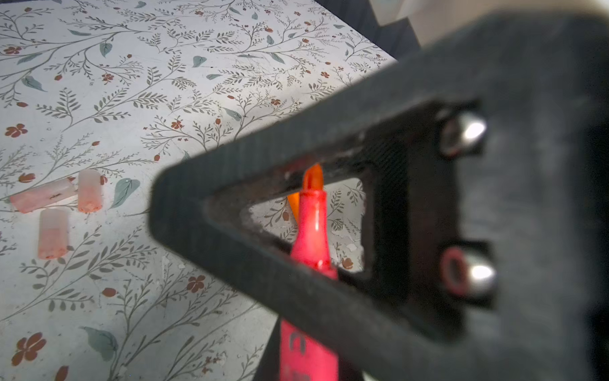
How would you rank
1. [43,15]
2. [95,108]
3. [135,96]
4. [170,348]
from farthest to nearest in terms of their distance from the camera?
[43,15], [135,96], [95,108], [170,348]

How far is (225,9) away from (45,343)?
1.709 feet

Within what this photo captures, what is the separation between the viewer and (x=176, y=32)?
1.232 ft

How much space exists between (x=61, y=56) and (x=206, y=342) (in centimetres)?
37.5

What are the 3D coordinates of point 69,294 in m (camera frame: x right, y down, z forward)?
(-0.178, 0.073, 0.171)

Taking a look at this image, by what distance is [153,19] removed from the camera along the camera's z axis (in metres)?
0.377

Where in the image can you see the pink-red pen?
[313,232]

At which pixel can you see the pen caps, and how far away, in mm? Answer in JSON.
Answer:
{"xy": [54, 232], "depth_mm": 186}

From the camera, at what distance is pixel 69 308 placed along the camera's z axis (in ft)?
0.548

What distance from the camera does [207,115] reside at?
296 millimetres

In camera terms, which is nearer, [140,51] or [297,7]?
[140,51]

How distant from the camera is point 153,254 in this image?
19.9 cm

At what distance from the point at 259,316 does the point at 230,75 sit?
31.6 centimetres

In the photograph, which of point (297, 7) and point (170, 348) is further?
point (297, 7)

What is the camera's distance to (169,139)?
0.264 m

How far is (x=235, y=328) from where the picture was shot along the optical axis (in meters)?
0.183

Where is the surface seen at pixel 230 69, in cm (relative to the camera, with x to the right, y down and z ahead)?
(-11.6, -17.7, 35.7)

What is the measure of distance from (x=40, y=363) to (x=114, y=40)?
1.221 feet

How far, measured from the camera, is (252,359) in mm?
176
